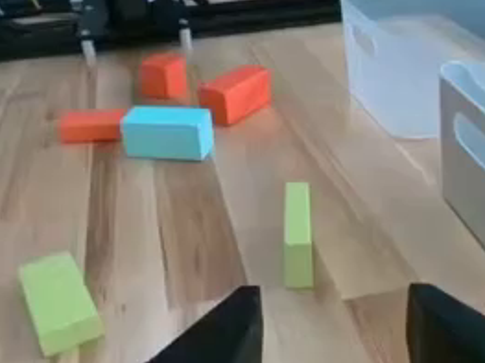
length (the light blue block at (166, 131)) ... 67 millimeters
the light blue block at (166, 131) z distance from camera ... 433 millimeters
the light blue block at (166, 131) width estimate ... 37 millimeters
